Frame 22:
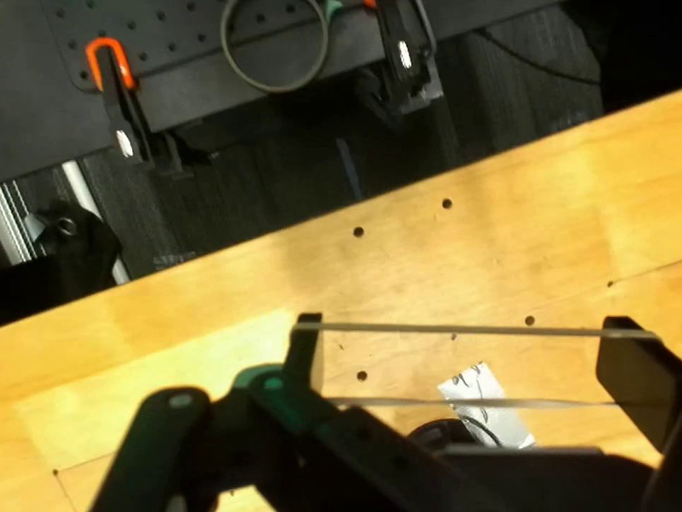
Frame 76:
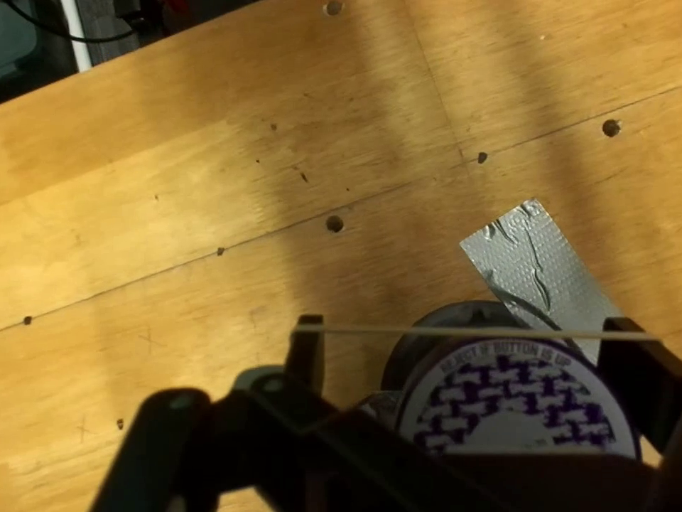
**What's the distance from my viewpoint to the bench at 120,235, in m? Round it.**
0.3 m

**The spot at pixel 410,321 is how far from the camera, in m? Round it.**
0.3 m

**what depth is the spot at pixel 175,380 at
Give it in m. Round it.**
0.3 m

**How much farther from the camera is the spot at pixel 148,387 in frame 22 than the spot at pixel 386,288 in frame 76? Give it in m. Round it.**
0.2 m

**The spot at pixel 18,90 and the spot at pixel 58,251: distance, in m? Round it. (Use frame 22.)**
1.0 m

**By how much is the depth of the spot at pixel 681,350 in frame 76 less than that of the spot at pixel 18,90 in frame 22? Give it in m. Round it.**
0.2 m

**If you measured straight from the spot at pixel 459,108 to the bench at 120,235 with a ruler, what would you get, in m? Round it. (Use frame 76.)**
0.2 m

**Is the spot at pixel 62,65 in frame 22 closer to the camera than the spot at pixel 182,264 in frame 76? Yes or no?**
No

